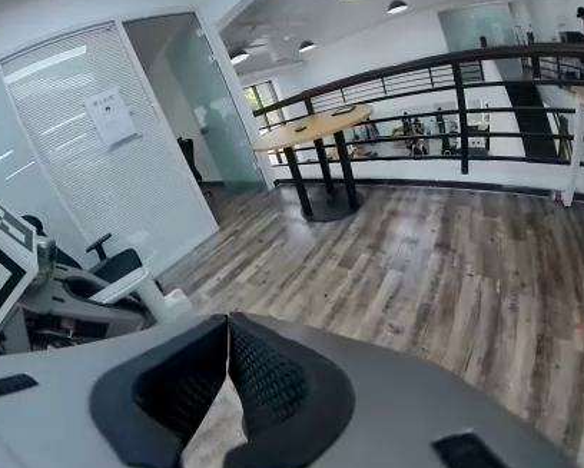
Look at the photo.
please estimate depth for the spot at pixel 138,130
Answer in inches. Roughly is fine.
56 inches from the camera.

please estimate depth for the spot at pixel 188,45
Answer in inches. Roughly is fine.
71 inches from the camera.

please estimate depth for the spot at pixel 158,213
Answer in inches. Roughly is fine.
67 inches from the camera.

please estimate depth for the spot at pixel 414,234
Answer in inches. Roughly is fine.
56 inches from the camera.

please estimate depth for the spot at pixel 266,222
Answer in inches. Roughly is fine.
82 inches from the camera.

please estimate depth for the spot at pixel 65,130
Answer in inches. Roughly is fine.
37 inches from the camera.

